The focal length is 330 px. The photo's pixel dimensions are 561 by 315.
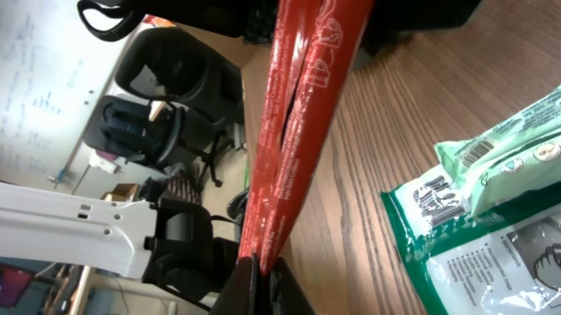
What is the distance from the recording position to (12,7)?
2.150 metres

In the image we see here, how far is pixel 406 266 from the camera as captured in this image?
26.9 centimetres

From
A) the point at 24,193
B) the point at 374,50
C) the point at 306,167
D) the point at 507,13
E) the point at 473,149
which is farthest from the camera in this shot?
the point at 374,50

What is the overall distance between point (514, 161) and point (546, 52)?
0.397 ft

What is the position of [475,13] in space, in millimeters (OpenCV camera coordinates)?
(193, -143, 328)

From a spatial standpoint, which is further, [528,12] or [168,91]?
[168,91]

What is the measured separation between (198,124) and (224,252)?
220.9cm

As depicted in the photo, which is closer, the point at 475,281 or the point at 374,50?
the point at 475,281

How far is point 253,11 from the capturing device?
0.131m

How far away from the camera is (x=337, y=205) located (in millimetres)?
378

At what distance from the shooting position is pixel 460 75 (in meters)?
0.316

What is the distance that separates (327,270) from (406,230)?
4.24 inches

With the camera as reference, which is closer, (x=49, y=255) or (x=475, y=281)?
(x=475, y=281)

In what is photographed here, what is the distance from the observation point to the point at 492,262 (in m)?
0.230

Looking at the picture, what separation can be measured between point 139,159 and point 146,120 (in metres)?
0.380

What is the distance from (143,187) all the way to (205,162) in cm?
86.9

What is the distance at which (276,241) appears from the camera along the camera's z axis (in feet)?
0.264

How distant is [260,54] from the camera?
0.739 m

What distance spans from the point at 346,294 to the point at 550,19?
0.295 meters

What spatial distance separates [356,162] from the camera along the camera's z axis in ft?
1.250

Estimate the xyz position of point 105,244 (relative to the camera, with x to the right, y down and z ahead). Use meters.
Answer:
(-0.161, 0.080, 0.290)

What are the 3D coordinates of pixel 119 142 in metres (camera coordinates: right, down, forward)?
(-1.261, -0.118, 2.474)

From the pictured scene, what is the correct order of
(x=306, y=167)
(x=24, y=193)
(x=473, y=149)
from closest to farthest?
(x=306, y=167) < (x=473, y=149) < (x=24, y=193)
